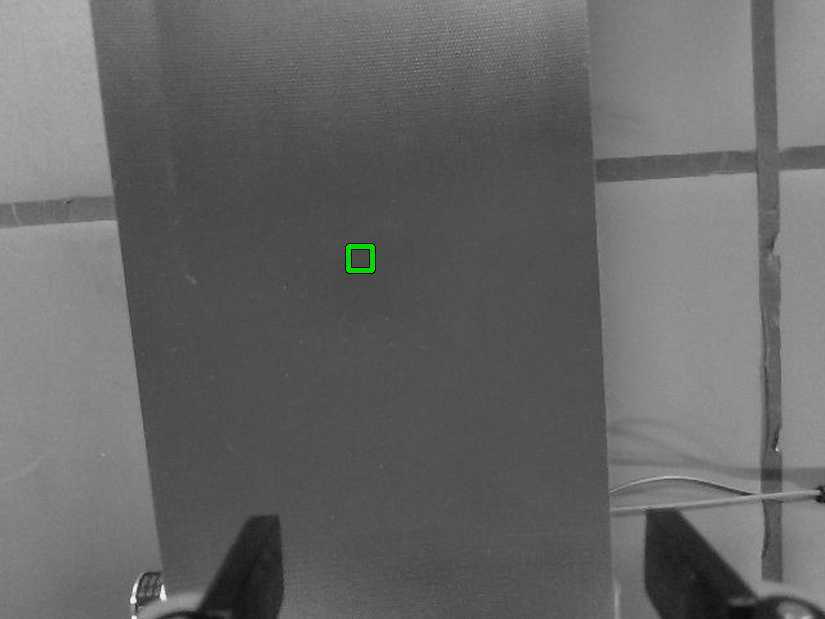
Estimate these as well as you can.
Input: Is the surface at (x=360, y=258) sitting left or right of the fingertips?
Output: Hmm, left.
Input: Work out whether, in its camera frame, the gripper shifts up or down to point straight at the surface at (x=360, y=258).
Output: Camera frame says up.
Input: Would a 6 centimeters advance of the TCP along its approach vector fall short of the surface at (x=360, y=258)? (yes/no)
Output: no
